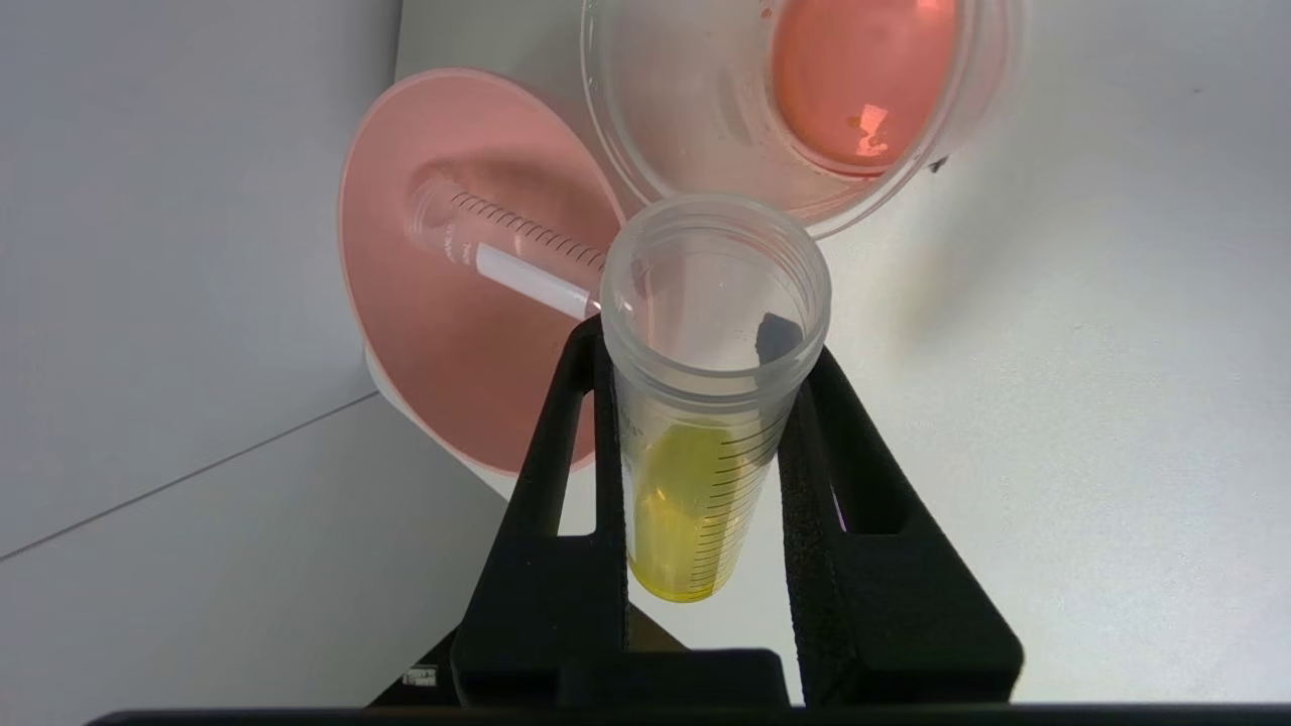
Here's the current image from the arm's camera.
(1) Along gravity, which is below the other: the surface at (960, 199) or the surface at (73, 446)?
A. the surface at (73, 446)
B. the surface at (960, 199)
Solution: B
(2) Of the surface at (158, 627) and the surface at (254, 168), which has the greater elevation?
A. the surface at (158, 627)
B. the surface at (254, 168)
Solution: A
